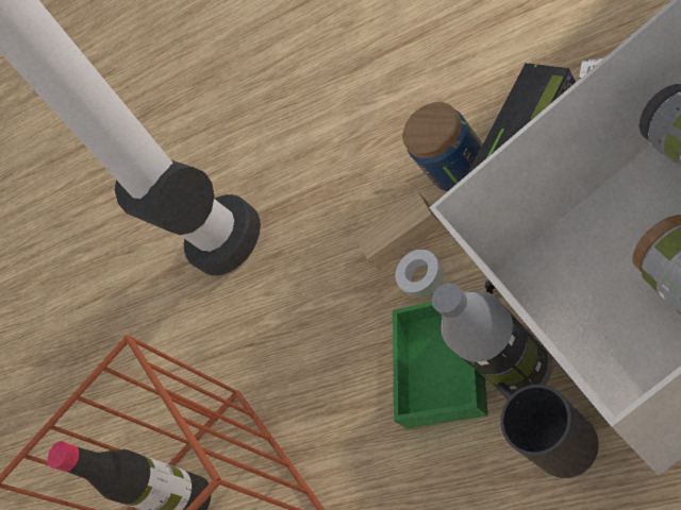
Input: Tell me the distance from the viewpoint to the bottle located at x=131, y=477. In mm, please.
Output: About 947 mm
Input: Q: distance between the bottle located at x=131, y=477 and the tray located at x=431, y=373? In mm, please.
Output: About 368 mm
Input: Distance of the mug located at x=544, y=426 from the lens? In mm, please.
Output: About 864 mm
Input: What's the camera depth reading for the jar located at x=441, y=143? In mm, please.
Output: About 986 mm
